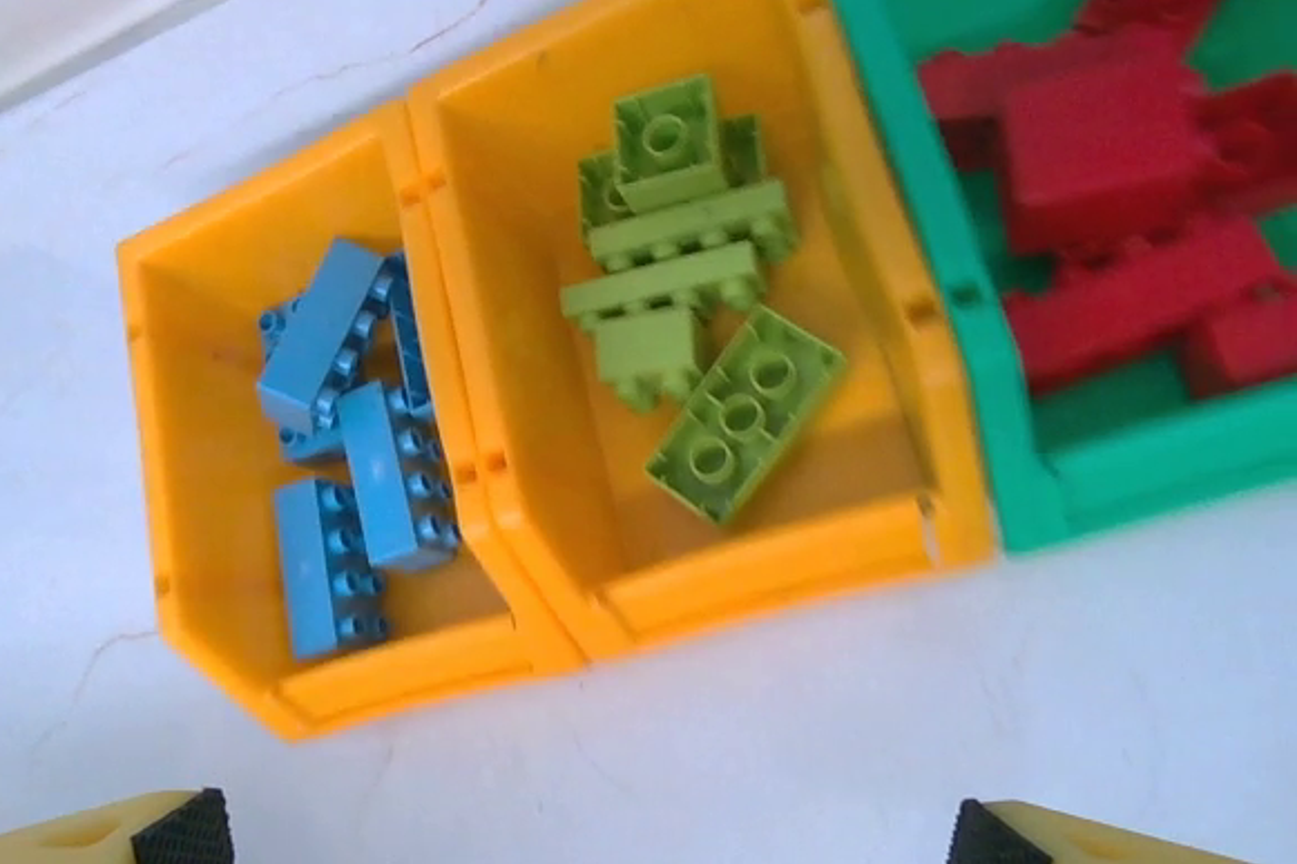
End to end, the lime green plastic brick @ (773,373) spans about 6.4 cm.
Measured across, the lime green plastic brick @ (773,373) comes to 3.3 cm.
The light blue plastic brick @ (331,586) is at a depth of 30.8 cm.
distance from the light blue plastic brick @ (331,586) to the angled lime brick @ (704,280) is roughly 16.3 cm
